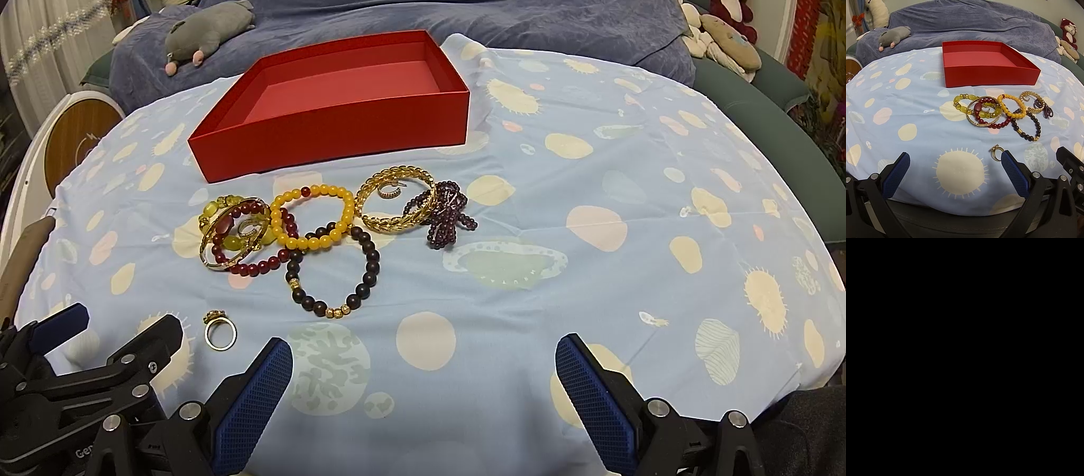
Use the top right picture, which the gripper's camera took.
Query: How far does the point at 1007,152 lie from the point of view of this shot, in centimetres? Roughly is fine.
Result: I'd estimate 11 cm.
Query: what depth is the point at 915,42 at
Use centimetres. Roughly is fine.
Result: Estimated at 76 cm.
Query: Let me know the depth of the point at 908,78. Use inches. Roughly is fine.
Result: The camera is 10 in from the point at 908,78.
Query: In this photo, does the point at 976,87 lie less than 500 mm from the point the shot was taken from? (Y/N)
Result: Y
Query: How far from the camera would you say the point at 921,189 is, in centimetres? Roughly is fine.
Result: Roughly 11 cm.
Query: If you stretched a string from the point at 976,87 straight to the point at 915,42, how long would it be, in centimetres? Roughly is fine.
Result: The distance is about 92 cm.
